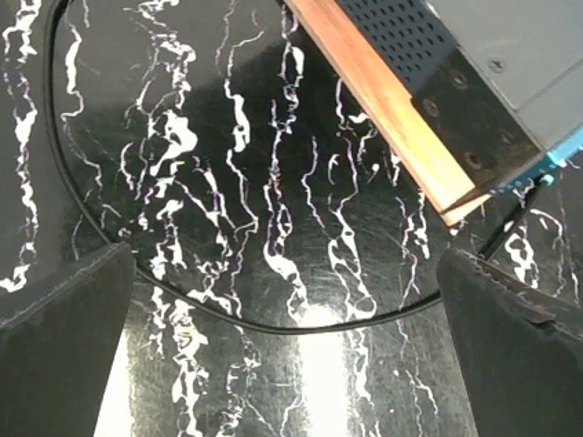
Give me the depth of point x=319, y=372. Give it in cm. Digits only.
44.0
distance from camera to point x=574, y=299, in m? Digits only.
0.488
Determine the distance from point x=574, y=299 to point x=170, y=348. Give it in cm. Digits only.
35.8
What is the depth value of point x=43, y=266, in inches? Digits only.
16.6
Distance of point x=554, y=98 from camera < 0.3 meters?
yes
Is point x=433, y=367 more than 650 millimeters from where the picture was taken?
no
